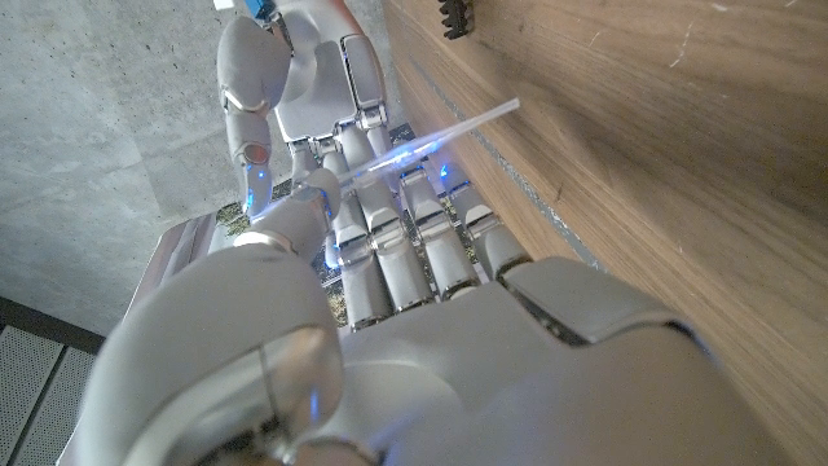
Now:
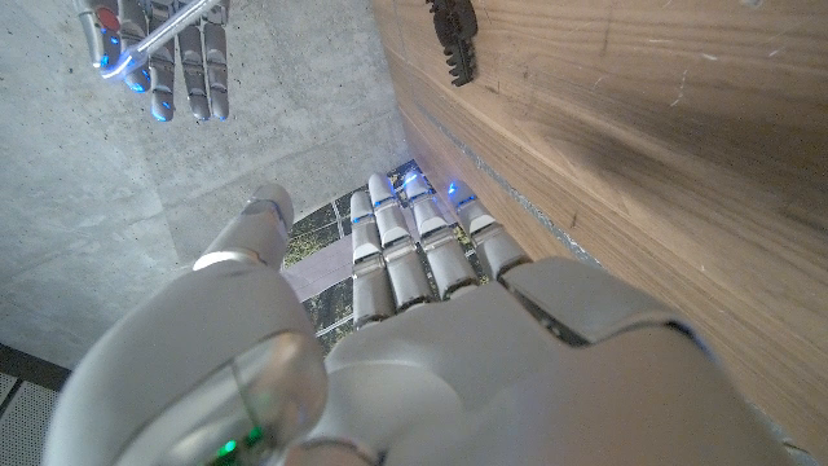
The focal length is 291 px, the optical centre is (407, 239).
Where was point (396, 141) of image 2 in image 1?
[390, 102]
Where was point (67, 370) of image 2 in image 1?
[52, 319]
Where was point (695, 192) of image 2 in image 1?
[683, 167]
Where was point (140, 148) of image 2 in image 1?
[112, 89]
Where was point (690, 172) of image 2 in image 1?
[680, 145]
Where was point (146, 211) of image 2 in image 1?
[124, 160]
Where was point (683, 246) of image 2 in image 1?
[664, 226]
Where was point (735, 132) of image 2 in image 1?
[734, 100]
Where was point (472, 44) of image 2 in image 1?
out of view
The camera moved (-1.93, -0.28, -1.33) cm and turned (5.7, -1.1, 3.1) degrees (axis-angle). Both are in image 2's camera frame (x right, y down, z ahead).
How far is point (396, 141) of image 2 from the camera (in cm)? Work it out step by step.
Match in image 1: (390, 102)
Lens distortion: small, but non-square pixels can throw off triangulation
Depth by eye ≈ 101.7 cm
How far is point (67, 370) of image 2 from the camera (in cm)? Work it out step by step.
Match in image 1: (52, 319)
Lens distortion: small, but non-square pixels can throw off triangulation
Depth by eye ≈ 112.9 cm
